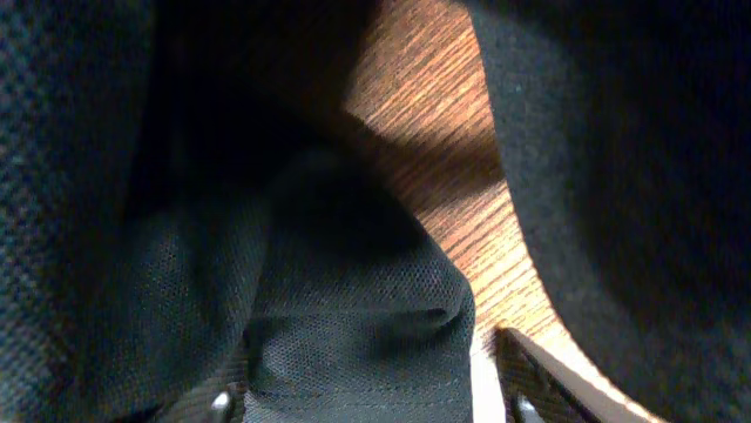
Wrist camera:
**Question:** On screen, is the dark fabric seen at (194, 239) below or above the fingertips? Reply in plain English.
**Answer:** The dark fabric seen at (194, 239) appears above the fingertips in the image.

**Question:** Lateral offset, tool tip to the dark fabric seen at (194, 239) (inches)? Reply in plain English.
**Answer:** The horizontal offset in the image from the tool tip to the dark fabric seen at (194, 239) is 1.4 in left.

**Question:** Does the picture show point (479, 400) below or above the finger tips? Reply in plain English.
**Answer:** In the picture, point (479, 400) is below the finger tips.

